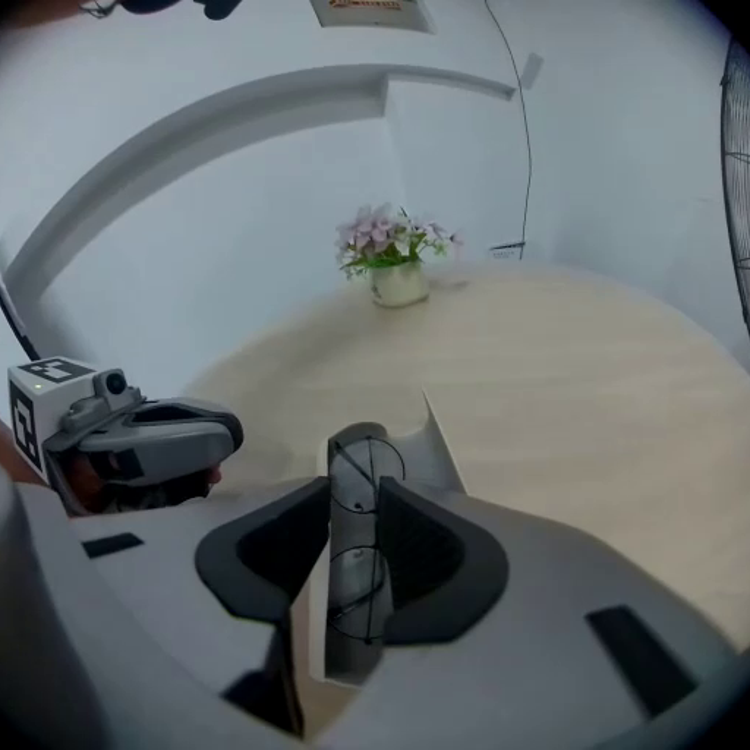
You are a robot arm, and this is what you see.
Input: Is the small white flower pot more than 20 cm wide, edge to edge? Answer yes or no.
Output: No
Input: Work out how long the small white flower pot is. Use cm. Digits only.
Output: 10.4
